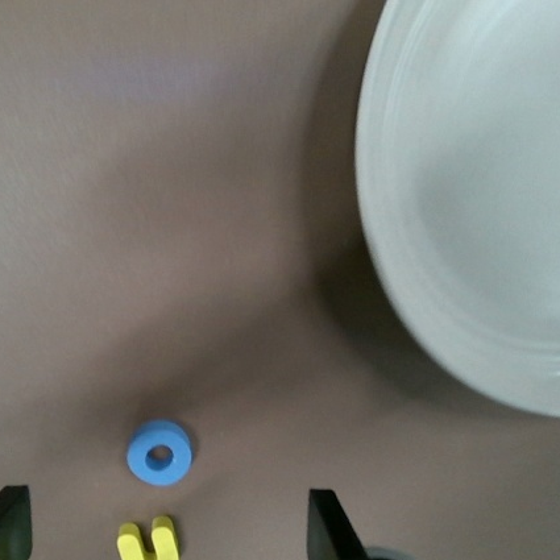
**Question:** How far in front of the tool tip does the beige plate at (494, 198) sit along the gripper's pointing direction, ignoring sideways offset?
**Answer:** 3.0cm

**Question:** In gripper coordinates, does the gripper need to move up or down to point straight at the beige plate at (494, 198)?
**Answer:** up

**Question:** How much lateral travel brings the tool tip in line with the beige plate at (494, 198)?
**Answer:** 11.5cm right

